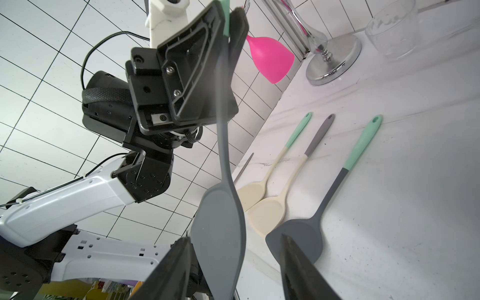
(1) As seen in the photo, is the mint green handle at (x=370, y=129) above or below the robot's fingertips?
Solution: Above
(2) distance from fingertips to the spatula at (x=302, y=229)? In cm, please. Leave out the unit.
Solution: 27.9
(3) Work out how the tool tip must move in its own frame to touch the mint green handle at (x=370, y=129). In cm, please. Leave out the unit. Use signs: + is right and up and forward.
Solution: (25.8, -2.1, 23.9)
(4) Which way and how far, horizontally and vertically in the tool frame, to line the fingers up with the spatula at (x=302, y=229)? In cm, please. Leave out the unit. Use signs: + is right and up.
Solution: (13.2, -18.4)
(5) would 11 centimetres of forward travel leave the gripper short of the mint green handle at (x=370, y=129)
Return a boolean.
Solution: True
